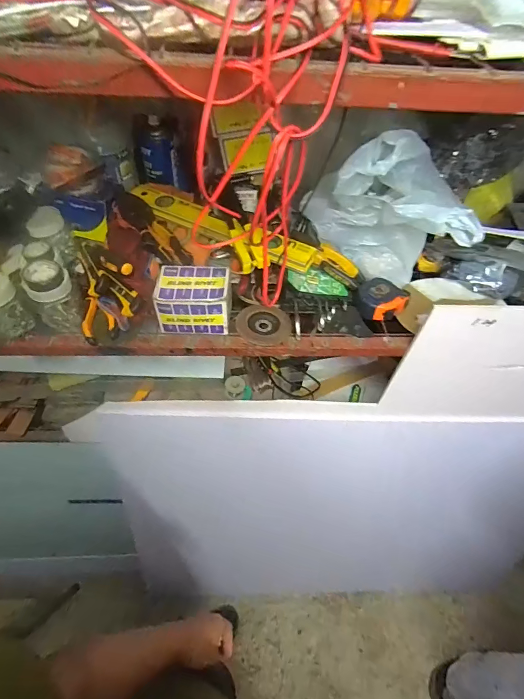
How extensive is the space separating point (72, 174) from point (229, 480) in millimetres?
1308

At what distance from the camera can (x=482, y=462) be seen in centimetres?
122.5

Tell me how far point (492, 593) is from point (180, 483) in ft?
4.04

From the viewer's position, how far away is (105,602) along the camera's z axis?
1.27 metres

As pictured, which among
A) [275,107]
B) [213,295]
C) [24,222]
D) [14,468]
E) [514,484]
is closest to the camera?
[275,107]

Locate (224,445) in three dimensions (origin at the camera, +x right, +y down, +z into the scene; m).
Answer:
(-0.163, 0.422, 1.589)

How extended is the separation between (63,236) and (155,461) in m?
1.17

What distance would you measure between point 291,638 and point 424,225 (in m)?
1.36

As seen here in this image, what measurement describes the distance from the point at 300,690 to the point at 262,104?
61.07 inches

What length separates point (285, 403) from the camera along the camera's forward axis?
0.76 metres

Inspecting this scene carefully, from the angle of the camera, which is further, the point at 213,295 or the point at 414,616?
the point at 414,616

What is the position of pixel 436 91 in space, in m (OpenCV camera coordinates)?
(0.153, -0.226, 0.318)

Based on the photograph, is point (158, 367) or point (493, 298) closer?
point (493, 298)

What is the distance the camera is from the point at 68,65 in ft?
0.97

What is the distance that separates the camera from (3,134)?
771mm

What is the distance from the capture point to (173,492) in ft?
5.19

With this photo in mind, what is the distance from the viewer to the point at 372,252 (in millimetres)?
657

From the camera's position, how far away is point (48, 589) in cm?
121.3

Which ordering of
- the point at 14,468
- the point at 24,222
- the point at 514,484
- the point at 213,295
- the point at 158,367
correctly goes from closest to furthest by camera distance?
1. the point at 213,295
2. the point at 24,222
3. the point at 158,367
4. the point at 514,484
5. the point at 14,468

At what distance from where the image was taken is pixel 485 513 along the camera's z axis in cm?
124.1

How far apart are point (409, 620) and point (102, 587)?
108.5cm

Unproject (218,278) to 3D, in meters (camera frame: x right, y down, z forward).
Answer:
(-0.069, -0.111, 0.574)

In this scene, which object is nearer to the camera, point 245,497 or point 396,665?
point 396,665
